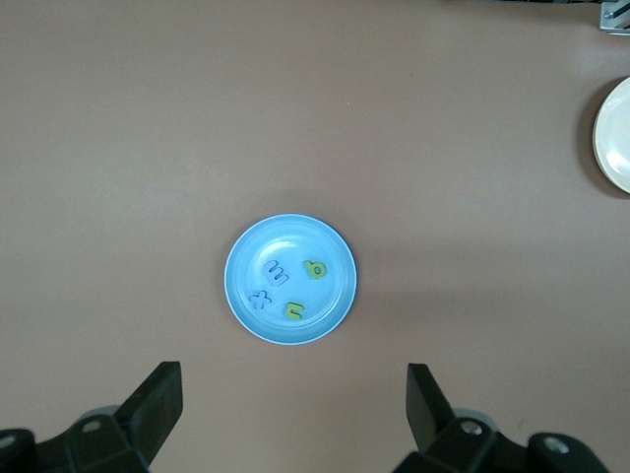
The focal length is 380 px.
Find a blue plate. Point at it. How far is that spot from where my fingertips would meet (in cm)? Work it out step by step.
Where the fingertips would meet: pixel (294, 385), depth ≈ 16.4 cm
Blue plate: pixel (289, 266), depth ≈ 59.6 cm
Forward = object depth - fingertip depth = 59.6 - 16.4 = 43.2 cm
Right of the fingertips ≈ -3.4 cm
Down from the fingertips ≈ -2.2 cm
Straight-line distance = sqrt(forward^2 + right^2 + down^2) = sqrt(43.2^2 + (-3.4)^2 + (-2.2)^2) = 43.4 cm
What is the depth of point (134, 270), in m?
0.590
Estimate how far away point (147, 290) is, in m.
0.592
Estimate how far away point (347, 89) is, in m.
0.591
